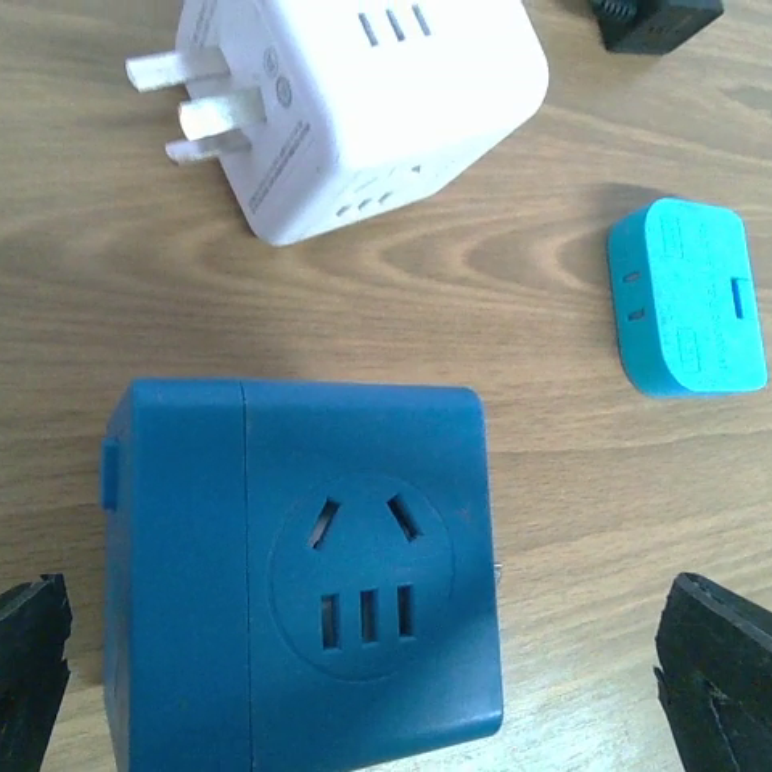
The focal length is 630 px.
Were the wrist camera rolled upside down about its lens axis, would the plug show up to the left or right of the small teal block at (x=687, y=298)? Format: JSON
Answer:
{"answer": "right"}
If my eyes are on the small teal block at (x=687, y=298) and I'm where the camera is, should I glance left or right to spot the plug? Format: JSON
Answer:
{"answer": "left"}
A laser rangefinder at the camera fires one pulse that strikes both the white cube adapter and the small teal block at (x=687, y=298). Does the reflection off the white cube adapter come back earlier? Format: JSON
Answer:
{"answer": "yes"}
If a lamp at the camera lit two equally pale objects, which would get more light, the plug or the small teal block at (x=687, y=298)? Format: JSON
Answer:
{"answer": "the plug"}
